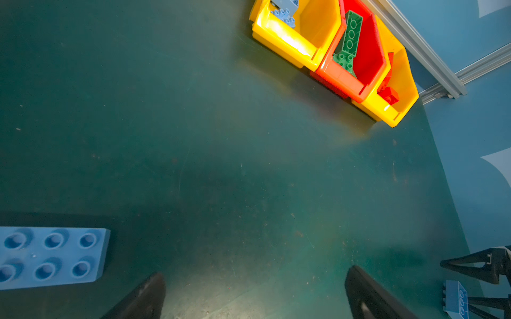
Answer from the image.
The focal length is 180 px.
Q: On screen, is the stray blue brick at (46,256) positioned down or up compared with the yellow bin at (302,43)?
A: down
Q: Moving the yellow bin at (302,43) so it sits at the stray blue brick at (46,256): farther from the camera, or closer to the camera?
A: closer
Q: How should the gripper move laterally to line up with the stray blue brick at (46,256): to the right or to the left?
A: left
